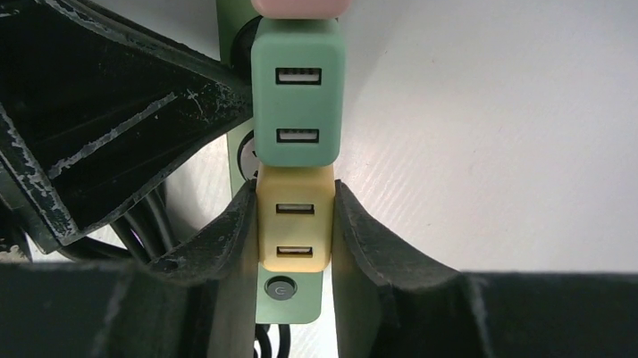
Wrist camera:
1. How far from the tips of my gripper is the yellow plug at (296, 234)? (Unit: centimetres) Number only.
2.4
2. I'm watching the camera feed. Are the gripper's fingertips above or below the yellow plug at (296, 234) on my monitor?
above
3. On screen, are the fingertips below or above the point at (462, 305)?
above
